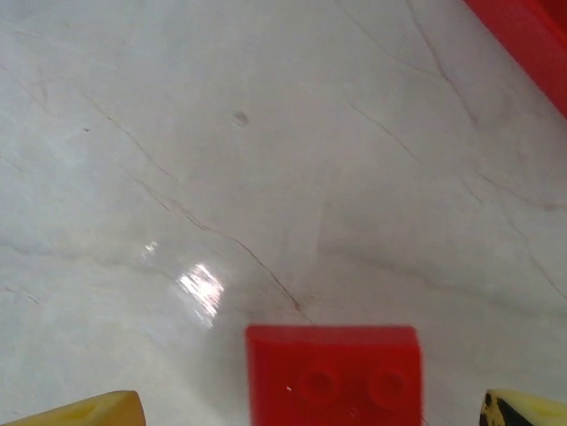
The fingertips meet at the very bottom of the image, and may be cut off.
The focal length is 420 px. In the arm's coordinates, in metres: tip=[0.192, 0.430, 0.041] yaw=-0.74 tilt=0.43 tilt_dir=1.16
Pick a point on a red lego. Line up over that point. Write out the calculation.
Red lego: at (336, 402)
Where the gripper would land: (314, 404)
Error right in the picture: about 0.005 m
Error up in the picture: about 0.000 m
Picture right, in the arm's axes = (cos(yaw), sin(yaw)) = (cos(-0.74), sin(-0.74)) = (0.738, -0.674)
Picture up, in the arm's axes = (-sin(yaw), cos(yaw)) = (0.674, 0.738)
Move = error right * picture right + error up * picture up = 0.005 * (0.738, -0.674) + 0.000 * (0.674, 0.738) = (0.004, -0.003) m
New position = tip + move = (0.192, 0.430) + (0.004, -0.003) = (0.196, 0.427) m
Length of the move = sqrt(0.004^2 + (-0.003)^2) = 0.005 m
Lined up to begin with (within 0.02 m)? 0.005 < 0.02, so yes
